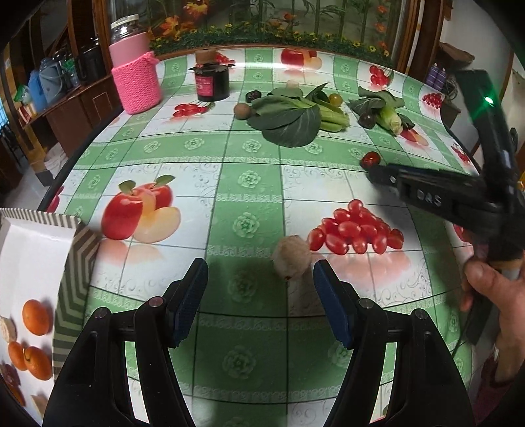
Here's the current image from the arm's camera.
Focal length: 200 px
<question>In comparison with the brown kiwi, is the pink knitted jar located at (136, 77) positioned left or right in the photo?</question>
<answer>Left.</answer>
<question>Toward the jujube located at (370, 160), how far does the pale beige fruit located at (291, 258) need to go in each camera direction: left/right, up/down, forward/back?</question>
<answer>Right: 10.0cm, then up: 8.6cm, then forward: 6.9cm.</answer>
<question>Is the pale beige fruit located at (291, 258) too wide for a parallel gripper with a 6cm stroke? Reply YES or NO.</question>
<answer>NO.</answer>
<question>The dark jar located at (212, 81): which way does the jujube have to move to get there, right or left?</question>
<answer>Left.</answer>
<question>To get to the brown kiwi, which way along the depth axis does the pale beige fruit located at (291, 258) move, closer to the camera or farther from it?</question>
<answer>Farther.</answer>
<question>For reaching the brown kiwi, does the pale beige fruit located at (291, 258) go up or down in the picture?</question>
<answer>Up.</answer>
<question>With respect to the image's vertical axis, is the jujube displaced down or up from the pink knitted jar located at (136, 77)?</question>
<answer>Down.</answer>
